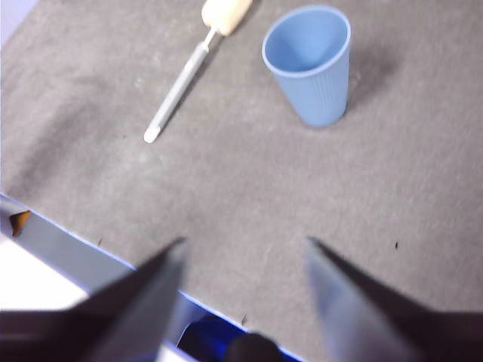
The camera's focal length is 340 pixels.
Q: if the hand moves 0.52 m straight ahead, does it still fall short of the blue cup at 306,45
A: No.
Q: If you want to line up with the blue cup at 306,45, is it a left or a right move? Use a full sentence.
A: Horizontally, the blue cup at 306,45 is offset from the gripper to the right.
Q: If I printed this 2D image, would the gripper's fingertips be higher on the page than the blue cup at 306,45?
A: No.
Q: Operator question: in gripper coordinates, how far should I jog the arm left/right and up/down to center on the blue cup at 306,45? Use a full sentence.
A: To line the gripper up with the blue cup at 306,45 in its own frame, it should move 0.062 m to the right and 0.074 m up.
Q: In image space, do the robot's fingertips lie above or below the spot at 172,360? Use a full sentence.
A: The robot's fingertips appear above the spot at 172,360 in the photo.
